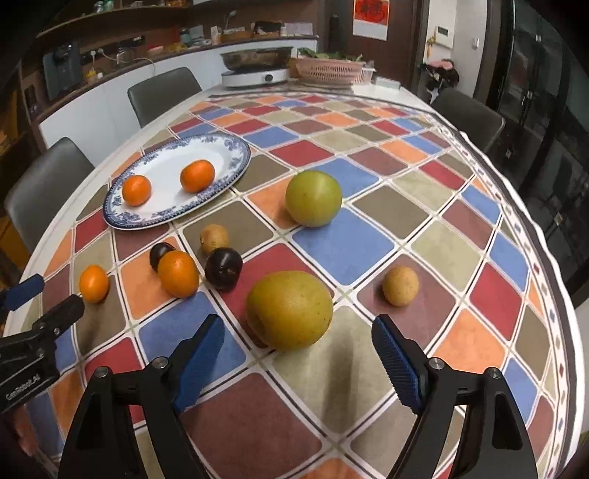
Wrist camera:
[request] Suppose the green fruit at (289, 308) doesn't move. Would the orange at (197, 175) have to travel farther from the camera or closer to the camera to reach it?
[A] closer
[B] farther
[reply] A
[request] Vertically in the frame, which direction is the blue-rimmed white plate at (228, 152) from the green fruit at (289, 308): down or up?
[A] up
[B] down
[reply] A
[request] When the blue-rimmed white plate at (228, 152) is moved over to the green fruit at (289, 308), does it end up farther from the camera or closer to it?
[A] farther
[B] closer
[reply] B
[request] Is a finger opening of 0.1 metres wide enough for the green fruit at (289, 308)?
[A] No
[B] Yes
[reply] B
